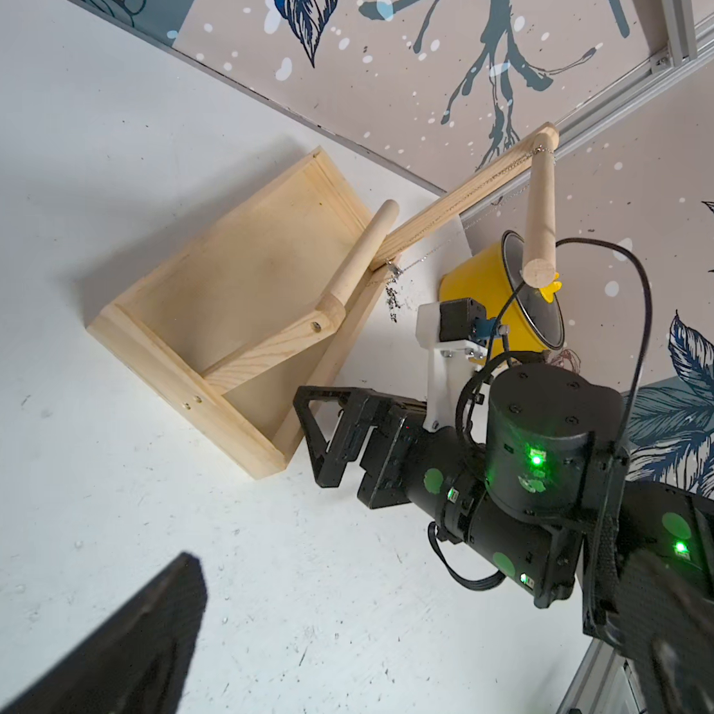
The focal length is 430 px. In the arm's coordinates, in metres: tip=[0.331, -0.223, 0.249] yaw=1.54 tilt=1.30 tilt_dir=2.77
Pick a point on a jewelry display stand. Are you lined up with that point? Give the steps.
Jewelry display stand: pixel (224, 295)
Spot straight below the gripper: (51, 639)
Offset right in the image ~ 0.023 m
Offset up in the image ~ 0.224 m
Image right, in the arm's axes = (cos(yaw), sin(yaw)) = (cos(1.54), sin(1.54)) = (0.031, 1.000)
Image up, in the arm's axes = (-sin(yaw), cos(yaw)) = (-1.000, 0.031)
Move = offset right * image right + offset up * image up = 0.023 * (0.031, 1.000) + 0.224 * (-1.000, 0.031) = (-0.223, 0.030) m
Goal = tip + move = (0.331, -0.223) + (-0.223, 0.030) = (0.108, -0.193) m
Length of the move = sqrt((-0.223)**2 + 0.030**2) = 0.225 m
Lined up (within 0.02 m)? 0.225 >= 0.02, so no
